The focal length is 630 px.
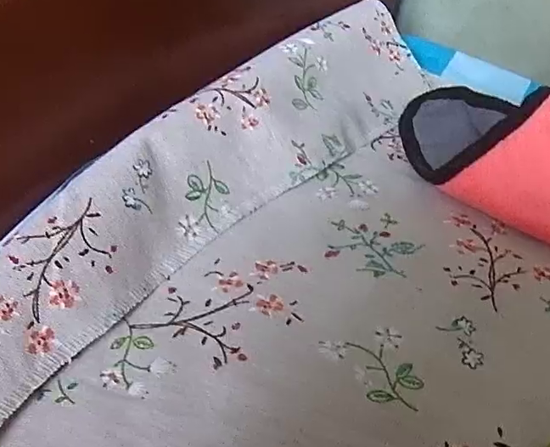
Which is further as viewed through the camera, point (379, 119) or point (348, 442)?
point (379, 119)

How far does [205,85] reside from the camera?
31.1 centimetres

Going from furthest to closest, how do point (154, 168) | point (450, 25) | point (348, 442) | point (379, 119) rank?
point (450, 25)
point (379, 119)
point (154, 168)
point (348, 442)

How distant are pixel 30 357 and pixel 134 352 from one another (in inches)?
1.55

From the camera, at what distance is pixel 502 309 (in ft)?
0.795

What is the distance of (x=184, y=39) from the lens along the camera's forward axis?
0.931 ft

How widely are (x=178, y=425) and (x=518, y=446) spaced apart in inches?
4.57

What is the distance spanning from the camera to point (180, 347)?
8.90 inches

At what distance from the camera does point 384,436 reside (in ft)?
0.644

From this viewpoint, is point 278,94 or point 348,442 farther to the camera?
point 278,94

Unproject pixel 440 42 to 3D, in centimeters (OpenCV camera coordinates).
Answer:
(12.0, -14.5, 47.2)

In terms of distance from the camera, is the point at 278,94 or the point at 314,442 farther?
the point at 278,94

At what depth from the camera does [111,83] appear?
0.258m

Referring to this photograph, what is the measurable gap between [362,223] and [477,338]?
0.078 metres

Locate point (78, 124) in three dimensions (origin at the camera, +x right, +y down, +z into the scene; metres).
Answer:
(-0.082, -0.043, 0.252)

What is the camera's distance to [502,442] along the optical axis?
19.5 cm

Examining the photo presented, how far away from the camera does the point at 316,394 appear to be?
0.209 metres

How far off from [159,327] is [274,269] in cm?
5.3

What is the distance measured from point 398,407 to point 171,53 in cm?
18.3

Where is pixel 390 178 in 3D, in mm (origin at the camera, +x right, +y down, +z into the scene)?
(57, -23, 314)

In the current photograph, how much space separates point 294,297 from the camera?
24.5cm

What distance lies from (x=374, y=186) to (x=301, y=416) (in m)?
0.139

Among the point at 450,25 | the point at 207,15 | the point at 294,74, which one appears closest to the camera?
the point at 207,15
